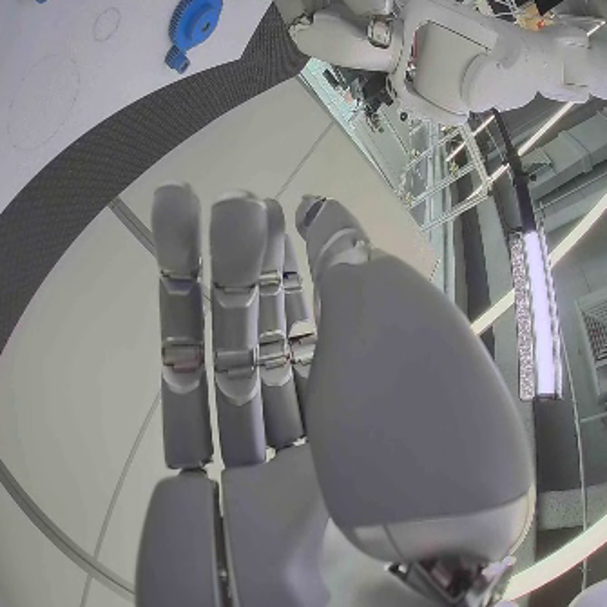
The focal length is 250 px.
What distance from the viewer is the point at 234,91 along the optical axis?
42.8 centimetres

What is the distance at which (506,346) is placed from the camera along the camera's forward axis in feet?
6.601

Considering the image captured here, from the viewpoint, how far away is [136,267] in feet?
3.602

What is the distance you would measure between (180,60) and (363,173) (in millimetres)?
1399

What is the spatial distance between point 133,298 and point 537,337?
5.124 feet

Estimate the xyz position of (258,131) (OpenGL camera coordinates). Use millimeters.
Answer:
(-273, 751, -1231)

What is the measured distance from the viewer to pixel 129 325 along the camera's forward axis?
106.8 cm

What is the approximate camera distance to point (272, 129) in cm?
125.7

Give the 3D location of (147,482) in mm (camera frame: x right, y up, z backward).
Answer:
(-833, -728, -1034)

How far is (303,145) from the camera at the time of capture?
52.96 inches

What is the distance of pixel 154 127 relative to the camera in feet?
0.939

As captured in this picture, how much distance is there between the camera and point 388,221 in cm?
151.9

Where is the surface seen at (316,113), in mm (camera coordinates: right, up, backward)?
(47, 916, -1314)

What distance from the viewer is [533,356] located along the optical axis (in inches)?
16.24

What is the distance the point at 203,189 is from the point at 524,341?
4.578 feet

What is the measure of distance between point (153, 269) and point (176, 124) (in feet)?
3.271
